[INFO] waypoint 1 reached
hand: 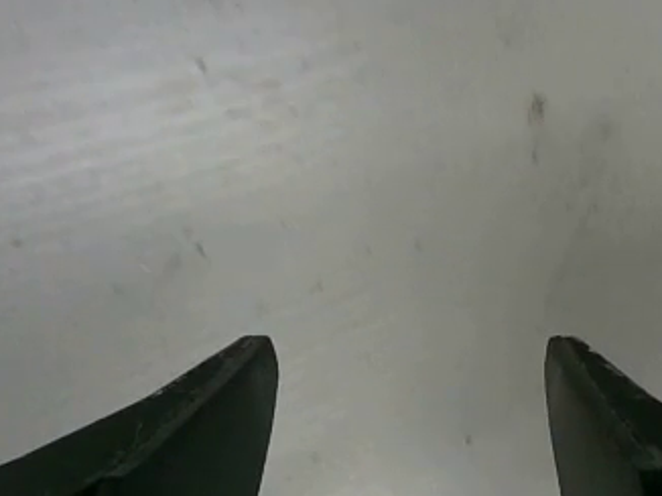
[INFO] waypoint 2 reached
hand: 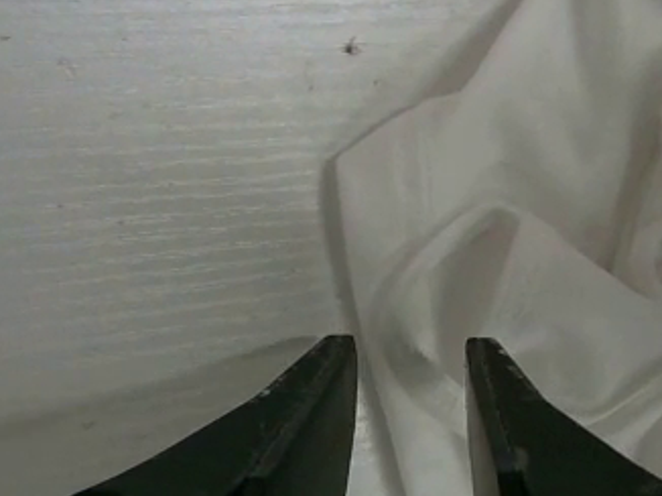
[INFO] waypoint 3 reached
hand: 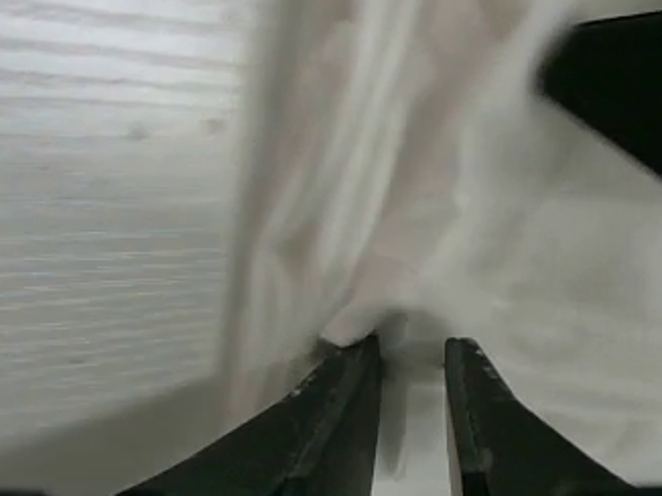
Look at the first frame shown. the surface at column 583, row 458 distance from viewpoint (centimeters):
11
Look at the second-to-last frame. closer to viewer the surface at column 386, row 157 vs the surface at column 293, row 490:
surface at column 293, row 490
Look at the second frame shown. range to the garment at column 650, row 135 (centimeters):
16
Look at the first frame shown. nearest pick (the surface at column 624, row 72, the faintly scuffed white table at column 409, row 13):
faintly scuffed white table at column 409, row 13
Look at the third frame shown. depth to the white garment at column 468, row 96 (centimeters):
17
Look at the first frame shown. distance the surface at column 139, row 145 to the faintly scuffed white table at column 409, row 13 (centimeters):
10
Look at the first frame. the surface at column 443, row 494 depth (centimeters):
24
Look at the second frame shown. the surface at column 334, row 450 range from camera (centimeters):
12
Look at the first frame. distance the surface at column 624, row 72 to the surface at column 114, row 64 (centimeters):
19
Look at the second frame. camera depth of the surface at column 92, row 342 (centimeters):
14
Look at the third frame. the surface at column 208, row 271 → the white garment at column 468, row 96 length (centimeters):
7
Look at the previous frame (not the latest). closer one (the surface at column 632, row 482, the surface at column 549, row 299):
surface at column 632, row 482
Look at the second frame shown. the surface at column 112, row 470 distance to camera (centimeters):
15
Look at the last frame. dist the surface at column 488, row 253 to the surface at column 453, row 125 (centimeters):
3
